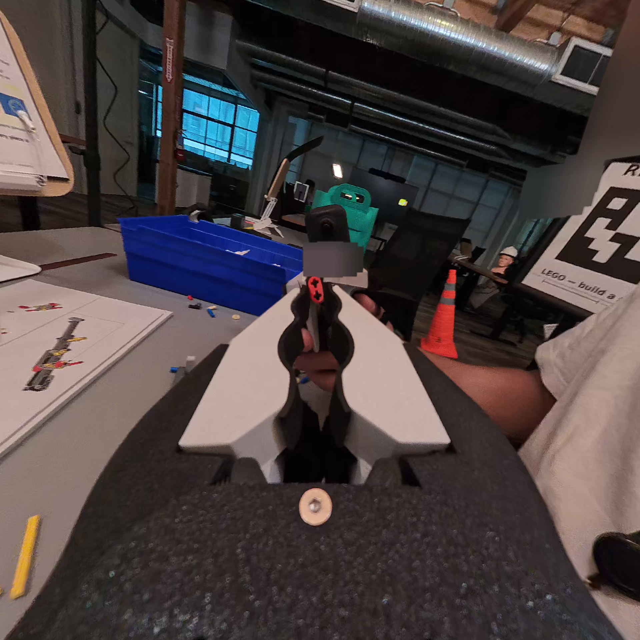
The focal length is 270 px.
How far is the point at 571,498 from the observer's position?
0.212 m

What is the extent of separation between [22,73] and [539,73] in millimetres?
4124

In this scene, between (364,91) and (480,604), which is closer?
(480,604)

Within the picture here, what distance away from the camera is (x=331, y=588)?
4.1 centimetres

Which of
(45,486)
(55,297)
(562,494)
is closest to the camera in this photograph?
(45,486)

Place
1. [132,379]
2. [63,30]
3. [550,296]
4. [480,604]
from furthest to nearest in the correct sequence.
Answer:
[63,30] > [550,296] > [132,379] > [480,604]

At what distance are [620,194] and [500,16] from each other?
408.2 cm

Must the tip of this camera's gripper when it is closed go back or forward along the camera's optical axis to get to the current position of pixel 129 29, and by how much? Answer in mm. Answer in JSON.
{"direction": "forward", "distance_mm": 3860}

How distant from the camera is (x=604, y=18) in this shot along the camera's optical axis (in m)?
2.702

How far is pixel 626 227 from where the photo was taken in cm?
48.1

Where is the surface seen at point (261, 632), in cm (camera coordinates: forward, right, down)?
(3.7, -0.8, 4.3)

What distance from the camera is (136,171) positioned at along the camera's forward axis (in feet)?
16.156

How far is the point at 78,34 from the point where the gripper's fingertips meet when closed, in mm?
5765

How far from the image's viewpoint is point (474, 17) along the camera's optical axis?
293.9 centimetres

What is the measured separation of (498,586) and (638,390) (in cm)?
29.4

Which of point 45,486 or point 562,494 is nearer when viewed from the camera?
point 45,486

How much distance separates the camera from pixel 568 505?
0.693 ft

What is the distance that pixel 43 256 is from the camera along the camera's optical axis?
46.3 cm

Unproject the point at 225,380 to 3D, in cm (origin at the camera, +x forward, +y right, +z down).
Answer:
(8.1, -2.9, 1.8)

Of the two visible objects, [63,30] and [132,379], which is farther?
[63,30]

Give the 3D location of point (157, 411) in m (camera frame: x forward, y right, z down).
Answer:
(0.072, -0.043, 0.024)

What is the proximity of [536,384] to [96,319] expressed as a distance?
0.582m

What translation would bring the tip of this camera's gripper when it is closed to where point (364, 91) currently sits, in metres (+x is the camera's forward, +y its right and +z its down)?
(4.210, 0.723, -3.704)

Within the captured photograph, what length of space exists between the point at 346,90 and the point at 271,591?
595.8cm

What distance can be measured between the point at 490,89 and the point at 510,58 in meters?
1.287

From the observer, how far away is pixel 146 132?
4.930 meters

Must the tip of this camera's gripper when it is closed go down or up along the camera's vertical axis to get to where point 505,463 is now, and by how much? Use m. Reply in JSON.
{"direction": "down", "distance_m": 0.047}
